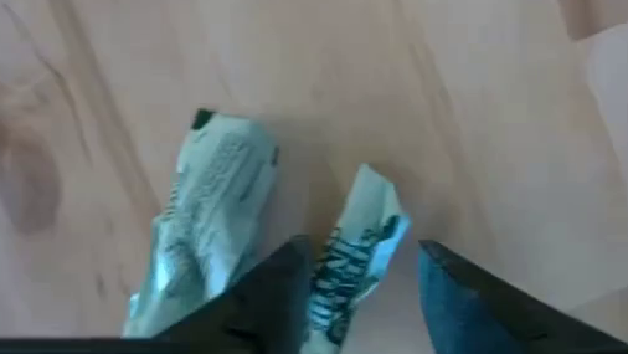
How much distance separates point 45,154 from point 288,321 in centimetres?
7.8

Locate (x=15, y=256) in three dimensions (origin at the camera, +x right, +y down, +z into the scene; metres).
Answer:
(-0.077, 0.021, 0.105)

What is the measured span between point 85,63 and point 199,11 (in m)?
0.032

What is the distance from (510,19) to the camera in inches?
4.24

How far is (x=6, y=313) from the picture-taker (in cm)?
10.5

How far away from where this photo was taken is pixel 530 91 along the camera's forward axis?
4.21 inches

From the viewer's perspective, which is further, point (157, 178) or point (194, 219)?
point (157, 178)

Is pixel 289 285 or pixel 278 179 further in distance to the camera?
pixel 278 179

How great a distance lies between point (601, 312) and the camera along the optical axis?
4.13 inches

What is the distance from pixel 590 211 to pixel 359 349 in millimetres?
73

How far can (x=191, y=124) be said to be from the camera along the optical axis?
10.5cm

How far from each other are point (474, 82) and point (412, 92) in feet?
0.056

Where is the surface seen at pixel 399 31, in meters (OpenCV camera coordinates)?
(0.023, -0.039, 0.107)

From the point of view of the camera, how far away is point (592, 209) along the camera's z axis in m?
0.106

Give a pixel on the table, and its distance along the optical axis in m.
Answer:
(94,65), 0.107 m

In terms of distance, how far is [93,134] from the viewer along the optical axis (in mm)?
106

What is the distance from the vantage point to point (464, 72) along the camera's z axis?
0.107 metres
